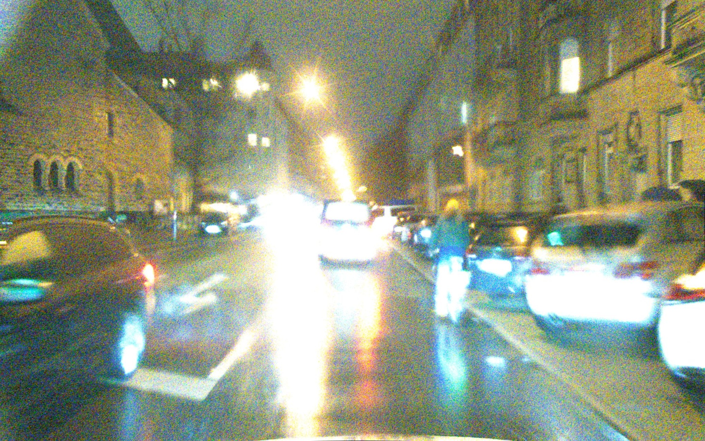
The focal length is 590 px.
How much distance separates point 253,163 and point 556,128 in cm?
5733

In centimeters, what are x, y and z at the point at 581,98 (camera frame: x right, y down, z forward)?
(835, -424, 2222)

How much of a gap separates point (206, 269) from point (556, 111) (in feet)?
47.9

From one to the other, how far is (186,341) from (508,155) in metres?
25.6

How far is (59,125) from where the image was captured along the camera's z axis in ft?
107

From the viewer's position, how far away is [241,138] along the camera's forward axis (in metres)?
76.6

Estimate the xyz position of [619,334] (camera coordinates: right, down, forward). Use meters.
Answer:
(2.82, 1.21, 6.41)

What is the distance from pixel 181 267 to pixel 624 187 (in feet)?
45.6

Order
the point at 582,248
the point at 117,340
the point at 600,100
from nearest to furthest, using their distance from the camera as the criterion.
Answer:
the point at 117,340 < the point at 582,248 < the point at 600,100

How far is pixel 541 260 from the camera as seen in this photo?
748 centimetres

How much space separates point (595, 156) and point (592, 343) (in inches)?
628

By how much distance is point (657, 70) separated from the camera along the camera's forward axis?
1685 centimetres

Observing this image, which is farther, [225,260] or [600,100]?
[600,100]

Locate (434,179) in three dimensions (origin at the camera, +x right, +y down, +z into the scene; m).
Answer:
(8.56, -4.01, 66.47)

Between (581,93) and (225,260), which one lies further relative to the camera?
(581,93)

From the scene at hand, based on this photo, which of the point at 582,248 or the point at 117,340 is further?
the point at 582,248

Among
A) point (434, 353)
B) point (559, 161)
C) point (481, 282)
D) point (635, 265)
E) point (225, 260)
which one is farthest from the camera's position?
point (559, 161)

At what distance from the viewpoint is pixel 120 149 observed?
37.8m

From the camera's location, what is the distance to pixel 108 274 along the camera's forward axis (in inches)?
195

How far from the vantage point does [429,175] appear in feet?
229

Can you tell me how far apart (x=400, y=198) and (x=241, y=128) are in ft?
148

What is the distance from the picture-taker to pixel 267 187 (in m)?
76.6

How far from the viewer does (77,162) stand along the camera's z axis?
33.7 meters
